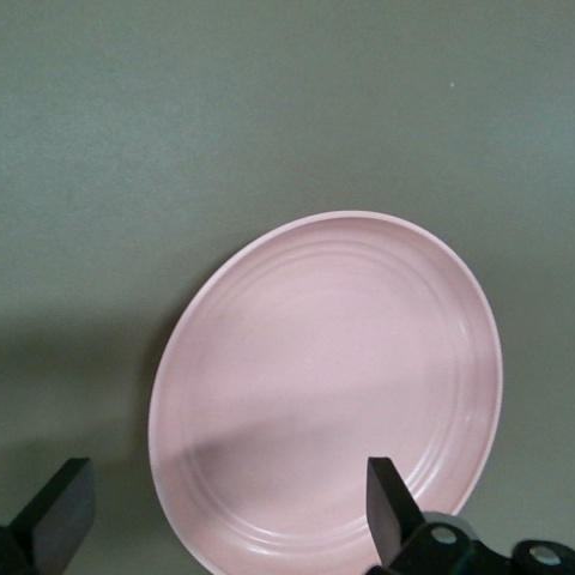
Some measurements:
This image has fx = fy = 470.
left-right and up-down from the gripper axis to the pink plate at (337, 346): 2 inches right, then 1 inch up
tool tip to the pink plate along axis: 4 inches
